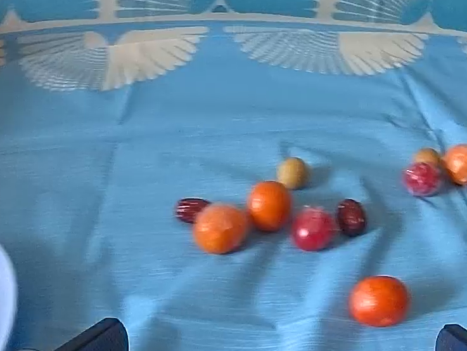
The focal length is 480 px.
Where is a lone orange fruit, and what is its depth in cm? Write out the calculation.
Position in the image: (377, 299)
Edge pixels: (348, 301), (409, 301)
Size in the image = 409 - 348 = 61 px
True size ≈ 3.8 cm
Distance = focal length * true size / size in the image = 480 * 3.8 / 61 = 29.9 cm
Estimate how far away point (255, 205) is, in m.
0.340
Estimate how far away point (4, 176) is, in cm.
39.2
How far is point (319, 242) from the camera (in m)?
0.332
